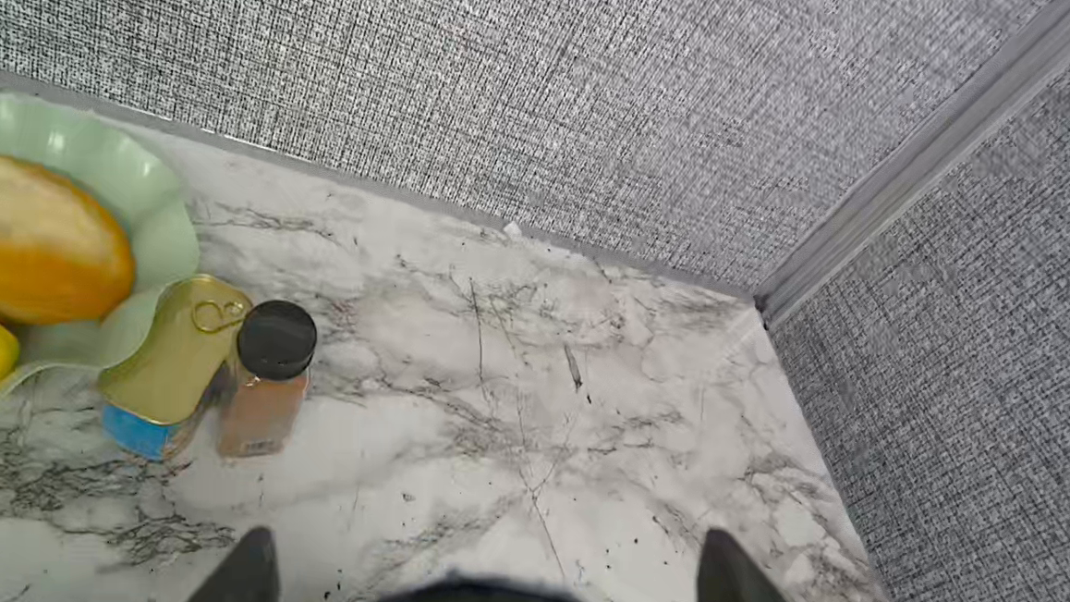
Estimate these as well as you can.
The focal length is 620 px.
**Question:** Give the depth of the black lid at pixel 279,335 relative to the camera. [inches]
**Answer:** Around 13.6 inches.

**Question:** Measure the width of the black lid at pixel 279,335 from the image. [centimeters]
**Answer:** Around 4.2 centimeters.

